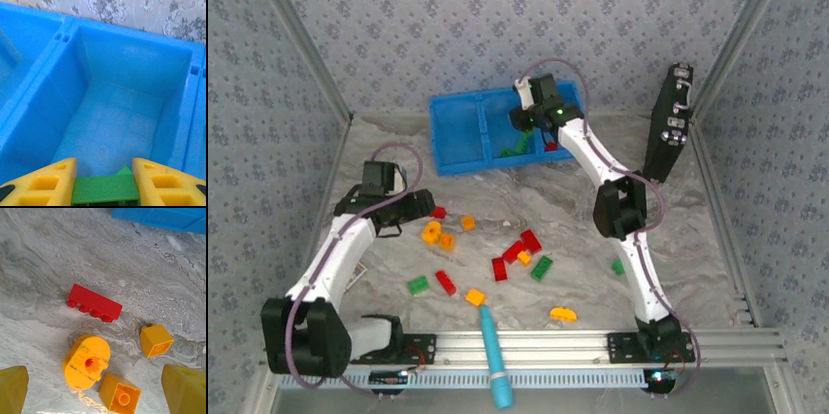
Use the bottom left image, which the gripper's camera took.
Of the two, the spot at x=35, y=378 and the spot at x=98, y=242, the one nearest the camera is the spot at x=35, y=378.
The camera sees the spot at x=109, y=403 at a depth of 184mm.
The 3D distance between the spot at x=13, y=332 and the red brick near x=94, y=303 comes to 103mm.
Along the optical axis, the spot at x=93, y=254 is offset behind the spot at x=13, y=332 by 37mm.
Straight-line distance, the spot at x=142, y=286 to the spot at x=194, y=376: 187mm.
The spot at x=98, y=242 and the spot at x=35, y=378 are 197mm apart.
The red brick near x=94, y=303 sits 194mm from the camera.
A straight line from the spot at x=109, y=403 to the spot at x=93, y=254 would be 186mm long.
